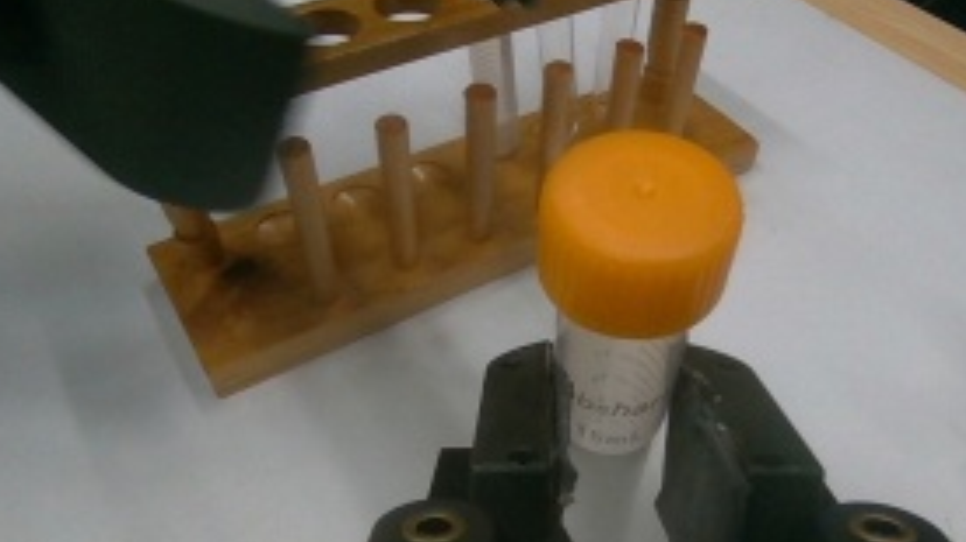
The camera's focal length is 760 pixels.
> Planning a pinch grasp: is the orange-capped tube narrower than the 3 centimetres finger gap?
Yes
